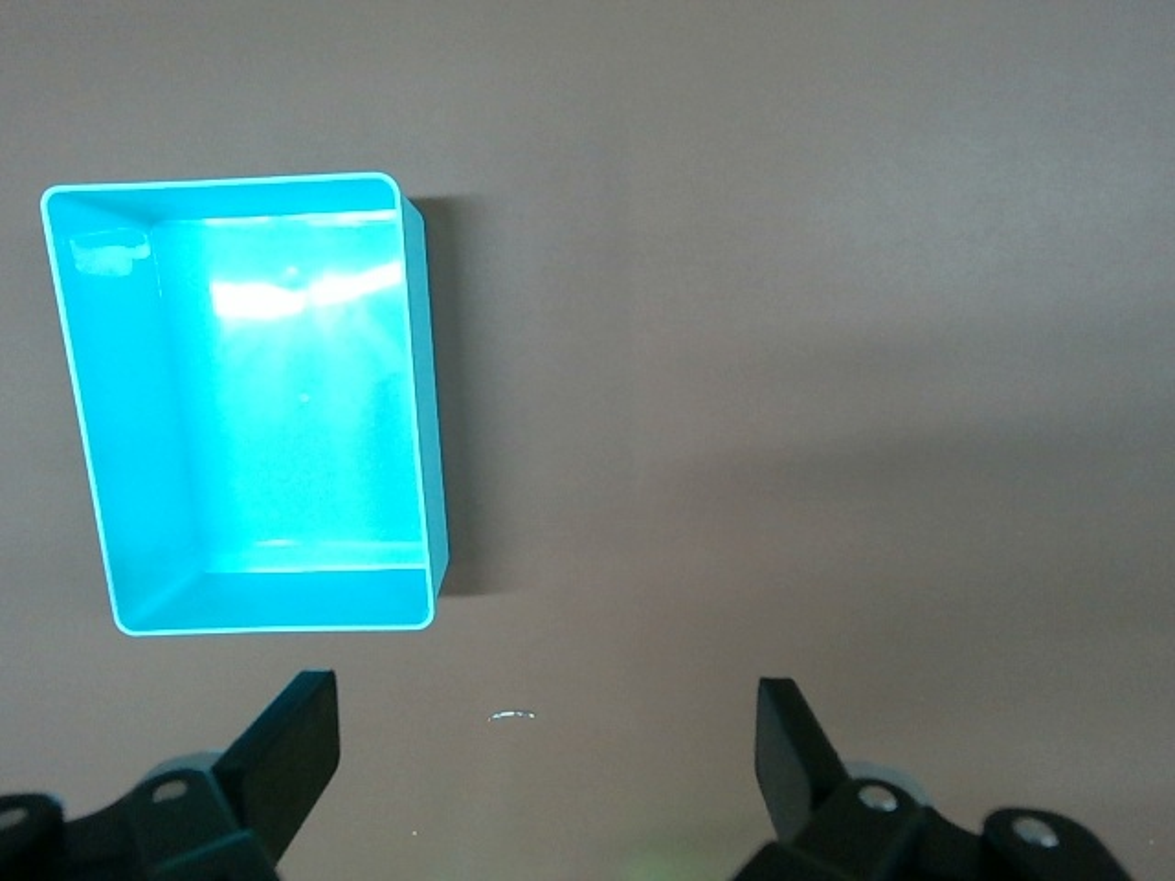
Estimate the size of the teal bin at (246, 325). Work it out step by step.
True size ≈ 32.9 cm
Edges: (230, 180), (264, 631)
Size in pixels = √((264 − 230)² + (631 − 180)²) = 452 px
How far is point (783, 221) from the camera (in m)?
0.565
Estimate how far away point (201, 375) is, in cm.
59.2
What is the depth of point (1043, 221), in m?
0.564
